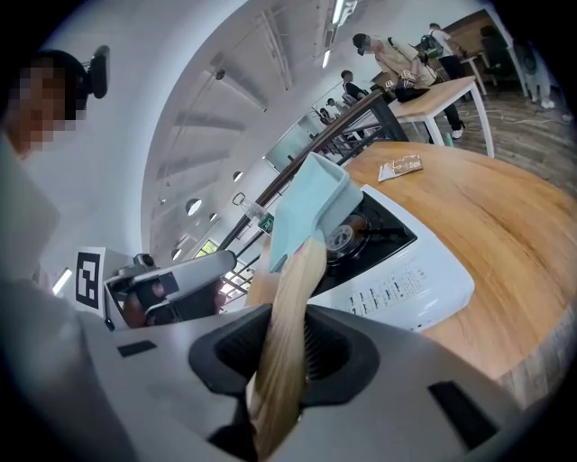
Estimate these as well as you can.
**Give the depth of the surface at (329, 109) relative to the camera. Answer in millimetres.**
3353 millimetres

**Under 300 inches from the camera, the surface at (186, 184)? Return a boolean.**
true

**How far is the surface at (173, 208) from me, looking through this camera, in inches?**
146.8 inches

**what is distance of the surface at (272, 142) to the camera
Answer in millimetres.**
4934 millimetres

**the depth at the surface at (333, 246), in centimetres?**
27.4 centimetres

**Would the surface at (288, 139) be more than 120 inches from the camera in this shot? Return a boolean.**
true

